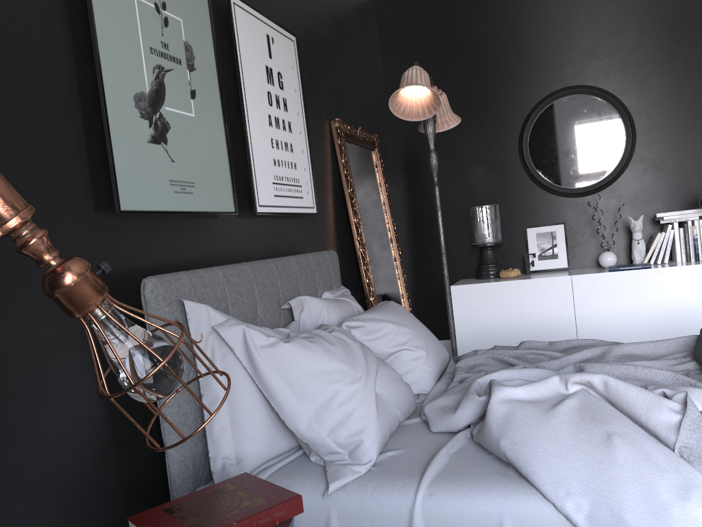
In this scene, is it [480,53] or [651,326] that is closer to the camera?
[651,326]

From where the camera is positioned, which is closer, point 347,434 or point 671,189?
point 347,434

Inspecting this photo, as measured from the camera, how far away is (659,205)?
4.95 metres

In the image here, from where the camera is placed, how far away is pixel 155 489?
7.13ft

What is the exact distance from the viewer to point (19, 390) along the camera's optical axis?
1685 mm

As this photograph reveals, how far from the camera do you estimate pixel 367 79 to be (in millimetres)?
5139

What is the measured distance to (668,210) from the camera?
4935 millimetres

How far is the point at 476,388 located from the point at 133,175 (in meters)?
1.45

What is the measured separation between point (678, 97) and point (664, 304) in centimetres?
171

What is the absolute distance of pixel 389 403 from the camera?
222cm

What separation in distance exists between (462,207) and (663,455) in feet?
13.1

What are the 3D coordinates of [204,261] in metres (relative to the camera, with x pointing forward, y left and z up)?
(2.60, 0.62, 0.06)

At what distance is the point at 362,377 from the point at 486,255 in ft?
10.8

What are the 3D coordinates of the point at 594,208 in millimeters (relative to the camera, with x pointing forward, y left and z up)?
(4790, -1921, 531)

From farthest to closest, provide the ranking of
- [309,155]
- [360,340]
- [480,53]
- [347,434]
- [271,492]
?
[480,53], [309,155], [360,340], [347,434], [271,492]

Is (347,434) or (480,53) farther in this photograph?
(480,53)

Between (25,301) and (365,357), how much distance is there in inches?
45.3

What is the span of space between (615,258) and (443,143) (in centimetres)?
178

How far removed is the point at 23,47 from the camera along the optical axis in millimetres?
1806

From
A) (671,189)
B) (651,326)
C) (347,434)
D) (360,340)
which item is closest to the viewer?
(347,434)

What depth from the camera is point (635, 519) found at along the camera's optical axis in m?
1.55

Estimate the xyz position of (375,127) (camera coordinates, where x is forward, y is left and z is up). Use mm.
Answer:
(5215, -209, 1266)

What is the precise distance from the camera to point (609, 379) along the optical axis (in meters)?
1.92
